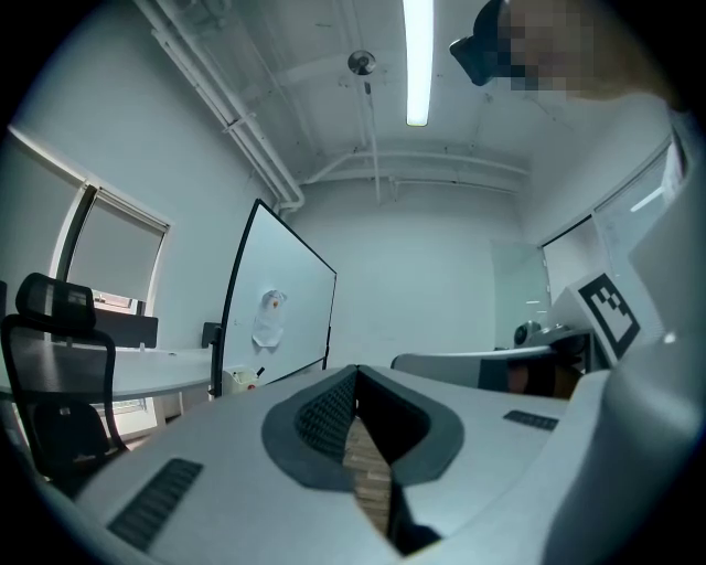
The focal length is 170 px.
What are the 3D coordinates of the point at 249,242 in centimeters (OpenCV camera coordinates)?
(-44.5, -17.7, 63.4)

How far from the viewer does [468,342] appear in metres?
1.699

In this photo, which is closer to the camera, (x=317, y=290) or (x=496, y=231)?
(x=317, y=290)

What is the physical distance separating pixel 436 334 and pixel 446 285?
615 millimetres

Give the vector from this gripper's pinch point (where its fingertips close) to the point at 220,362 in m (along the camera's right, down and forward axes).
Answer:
(-0.512, 0.243, 0.383)

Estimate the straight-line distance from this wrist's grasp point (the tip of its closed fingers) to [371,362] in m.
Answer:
1.964

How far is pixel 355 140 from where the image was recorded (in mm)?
1916

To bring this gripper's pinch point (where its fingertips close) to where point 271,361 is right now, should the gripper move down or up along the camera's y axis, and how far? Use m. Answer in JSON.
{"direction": "down", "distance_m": 0.371}

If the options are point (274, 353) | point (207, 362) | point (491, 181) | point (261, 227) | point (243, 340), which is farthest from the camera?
point (491, 181)

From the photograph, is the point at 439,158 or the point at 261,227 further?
the point at 439,158

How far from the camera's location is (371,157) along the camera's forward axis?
207.5 centimetres

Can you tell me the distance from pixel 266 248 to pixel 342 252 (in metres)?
1.542

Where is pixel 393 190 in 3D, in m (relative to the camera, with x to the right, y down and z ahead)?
(0.556, -1.332, 2.162)

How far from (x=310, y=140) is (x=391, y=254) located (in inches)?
77.68

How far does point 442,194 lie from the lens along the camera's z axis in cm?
219.3

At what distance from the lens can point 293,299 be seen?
1.016 m

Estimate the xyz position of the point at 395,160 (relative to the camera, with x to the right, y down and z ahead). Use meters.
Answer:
(0.592, -1.771, 2.041)

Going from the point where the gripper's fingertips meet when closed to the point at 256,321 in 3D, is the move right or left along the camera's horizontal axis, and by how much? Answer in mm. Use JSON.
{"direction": "left", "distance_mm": 461}

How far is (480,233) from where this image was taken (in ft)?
6.423

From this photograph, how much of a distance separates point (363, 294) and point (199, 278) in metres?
1.784

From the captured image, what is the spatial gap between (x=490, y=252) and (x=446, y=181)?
45.57 inches

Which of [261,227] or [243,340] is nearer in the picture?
[243,340]

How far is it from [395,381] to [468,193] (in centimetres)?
306.9

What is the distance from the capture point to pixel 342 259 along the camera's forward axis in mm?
2205

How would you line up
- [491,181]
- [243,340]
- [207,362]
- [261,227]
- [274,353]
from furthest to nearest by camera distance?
[491,181]
[207,362]
[274,353]
[261,227]
[243,340]

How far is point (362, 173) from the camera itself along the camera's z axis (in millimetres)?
2194

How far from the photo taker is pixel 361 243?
221.9 cm
